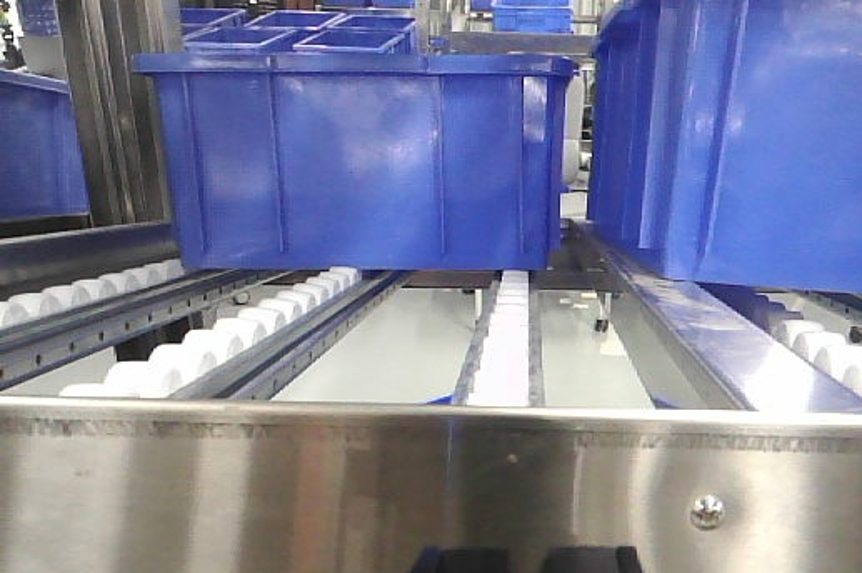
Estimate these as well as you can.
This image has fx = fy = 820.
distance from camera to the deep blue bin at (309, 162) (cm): 68.1
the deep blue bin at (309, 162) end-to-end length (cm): 32.4
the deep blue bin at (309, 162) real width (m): 0.168
